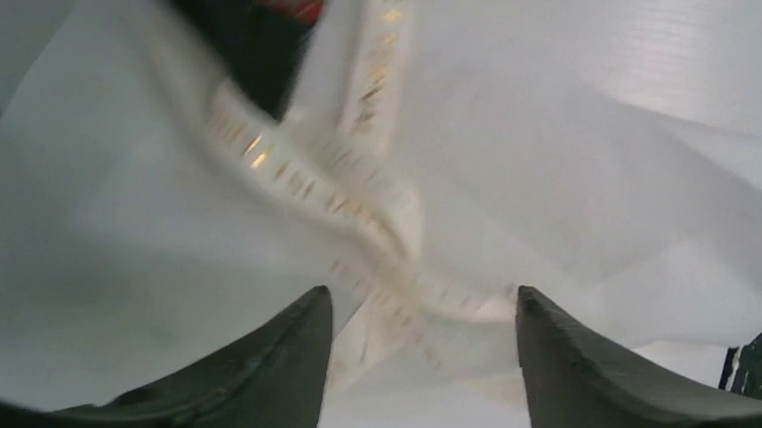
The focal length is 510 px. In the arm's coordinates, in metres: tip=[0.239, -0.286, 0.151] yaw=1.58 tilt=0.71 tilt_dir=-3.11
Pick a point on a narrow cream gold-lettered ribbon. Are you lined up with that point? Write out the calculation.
Narrow cream gold-lettered ribbon: at (319, 169)
Where the gripper would land if lowered straight down: (430, 231)
Offset right in the picture ≈ -0.053 m
Offset up in the picture ≈ 0.032 m
Picture right, in the arm's axes = (cos(yaw), sin(yaw)) = (cos(1.58), sin(1.58)) = (-0.009, 1.000)
Picture up, in the arm's axes = (-sin(yaw), cos(yaw)) = (-1.000, -0.009)
Move = offset right × picture right + offset up × picture up = -0.053 × (-0.009, 1.000) + 0.032 × (-1.000, -0.009) = (-0.032, -0.053) m
New position = tip + move = (0.239, -0.286) + (-0.032, -0.053) = (0.207, -0.339) m
Distance to move = √((-0.032)² + (-0.053)²) = 0.062 m
Lined up (within 0.02 m)? 0.062 ≥ 0.02, so no
